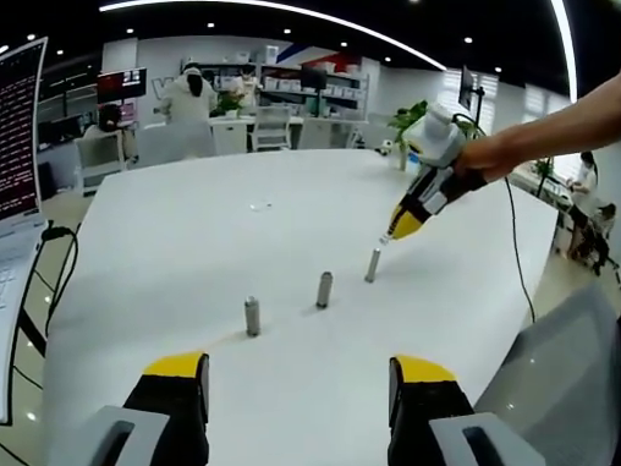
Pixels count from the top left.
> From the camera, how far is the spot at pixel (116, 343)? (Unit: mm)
238 millimeters
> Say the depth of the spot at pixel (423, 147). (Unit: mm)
307 millimeters
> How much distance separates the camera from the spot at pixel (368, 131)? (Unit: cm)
186.6 centimeters
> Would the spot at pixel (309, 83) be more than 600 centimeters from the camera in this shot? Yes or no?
no
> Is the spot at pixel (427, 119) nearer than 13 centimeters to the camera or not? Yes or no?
no
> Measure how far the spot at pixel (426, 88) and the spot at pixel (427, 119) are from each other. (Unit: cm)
683.6 centimeters
